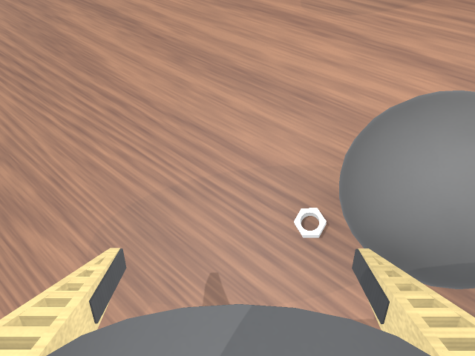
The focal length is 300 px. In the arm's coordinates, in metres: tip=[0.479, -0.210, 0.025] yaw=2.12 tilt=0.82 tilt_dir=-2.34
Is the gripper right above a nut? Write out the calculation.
Nut: at (310, 213)
Going straight down, the gripper lands at: (267, 270)
Gap right in the image ≈ 0.022 m
Gap up in the image ≈ 0.025 m
Image right, in the arm's axes = (cos(yaw), sin(yaw)) = (cos(2.12), sin(2.12)) = (-0.522, 0.853)
Image up, in the arm's axes = (-sin(yaw), cos(yaw)) = (-0.853, -0.522)
Move = gap right × image right + gap up × image up = 0.022 × (-0.522, 0.853) + 0.025 × (-0.853, -0.522) = (-0.033, 0.006) m
Goal = tip + move = (0.479, -0.210) + (-0.033, 0.006) = (0.446, -0.204) m
Distance to move = √((-0.033)² + 0.006²) = 0.034 m
Lined up (within 0.02 m)? 0.034 ≥ 0.02, so no
